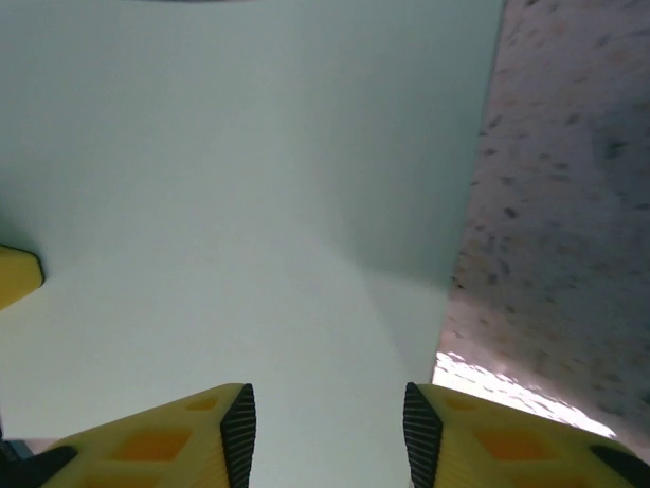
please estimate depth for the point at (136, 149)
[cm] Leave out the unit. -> 16.2
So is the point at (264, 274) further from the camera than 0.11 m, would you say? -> Yes.
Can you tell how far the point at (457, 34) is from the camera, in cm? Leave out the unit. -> 9.6
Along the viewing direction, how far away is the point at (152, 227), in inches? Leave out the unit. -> 6.5
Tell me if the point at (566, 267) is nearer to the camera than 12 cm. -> Yes.
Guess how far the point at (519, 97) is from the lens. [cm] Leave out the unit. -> 9.1
